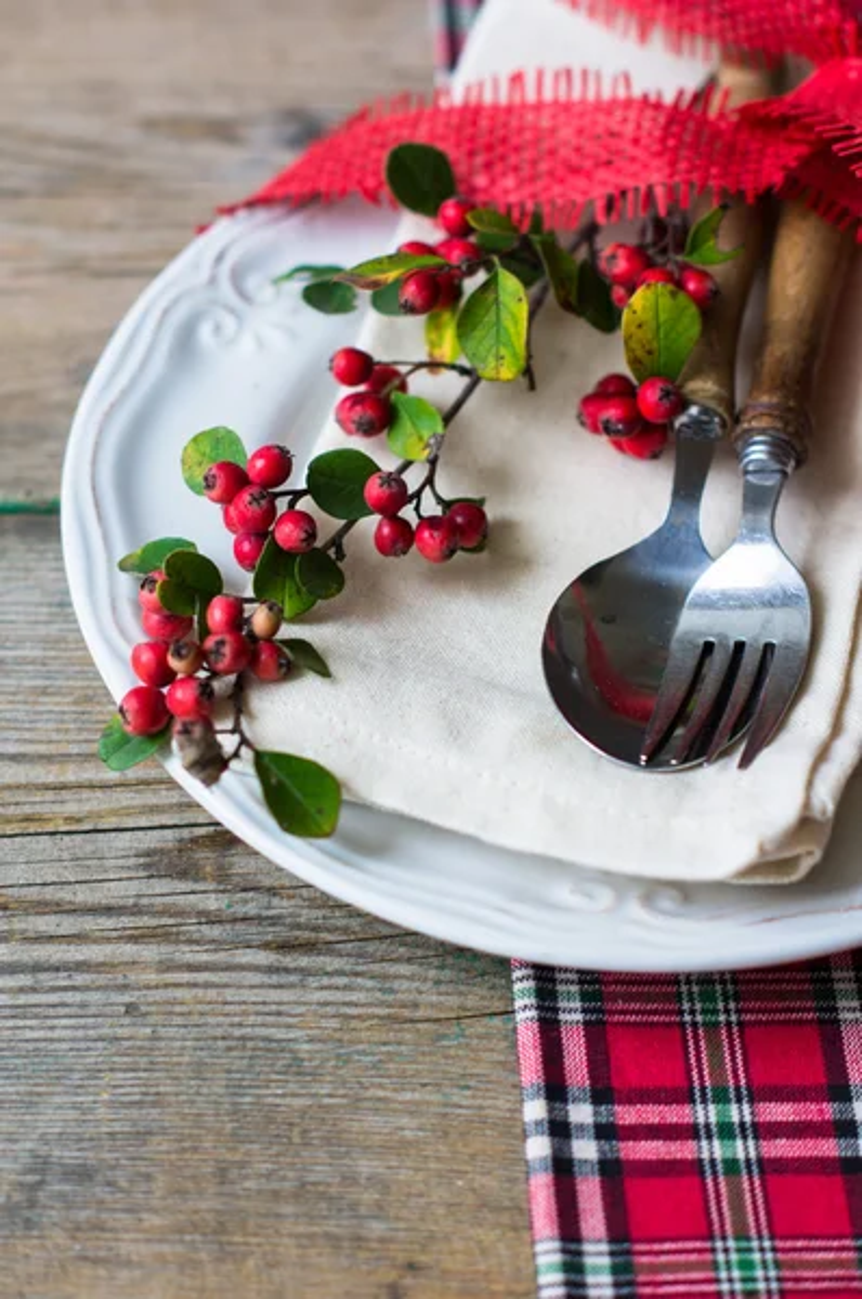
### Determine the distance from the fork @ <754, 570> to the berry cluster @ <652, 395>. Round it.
Estimated: 5 centimetres.

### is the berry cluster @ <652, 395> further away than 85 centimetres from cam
no

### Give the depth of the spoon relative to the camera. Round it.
The camera is 49 centimetres from the spoon.

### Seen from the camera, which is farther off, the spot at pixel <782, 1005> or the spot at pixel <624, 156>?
Farther: the spot at pixel <624, 156>

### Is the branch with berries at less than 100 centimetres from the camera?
yes

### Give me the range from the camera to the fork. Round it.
Roughly 48 centimetres.

